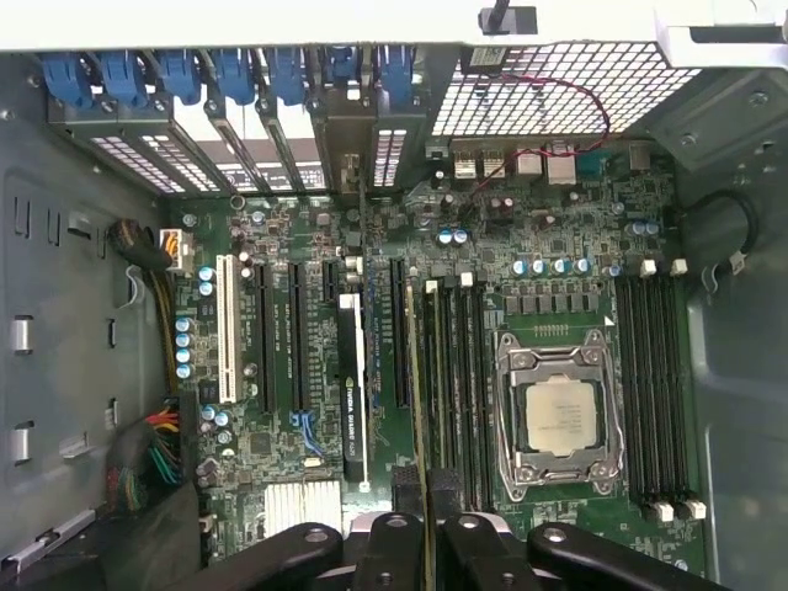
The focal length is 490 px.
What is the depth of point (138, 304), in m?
0.26
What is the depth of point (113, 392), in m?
0.23
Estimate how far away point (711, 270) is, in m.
0.29
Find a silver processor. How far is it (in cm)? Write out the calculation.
Position in the image: (560, 413)
Edges: (559, 376), (563, 455)
Size in the image = √((563 − 559)² + (455 − 376)²) = 79 px
Actual size ≈ 4.9 cm
Distance from the camera = focal length × actual size / size in the image = 490 × 4.9 / 79 = 30.4 cm
